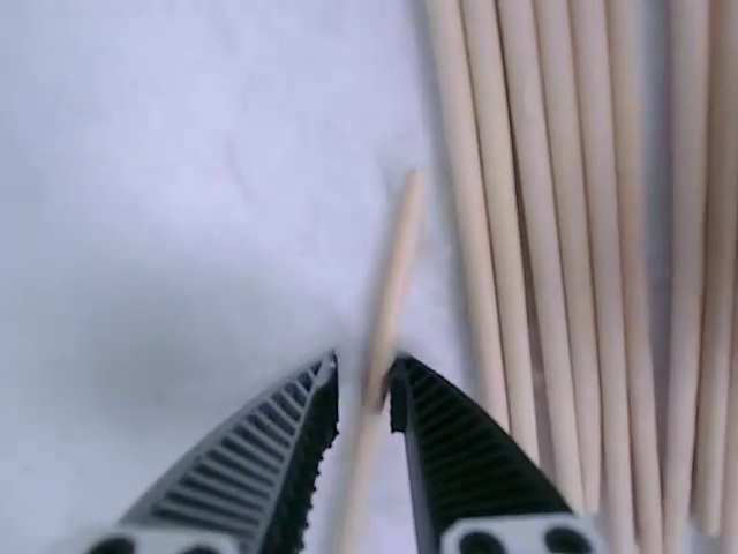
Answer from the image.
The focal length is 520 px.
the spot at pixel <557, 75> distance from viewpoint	10 centimeters
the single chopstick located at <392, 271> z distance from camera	12 centimeters
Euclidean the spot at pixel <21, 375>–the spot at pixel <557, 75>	14 centimeters
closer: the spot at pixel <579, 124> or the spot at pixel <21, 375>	the spot at pixel <579, 124>
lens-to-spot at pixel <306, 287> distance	12 centimeters
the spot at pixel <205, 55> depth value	10 centimeters
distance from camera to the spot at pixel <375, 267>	12 centimeters
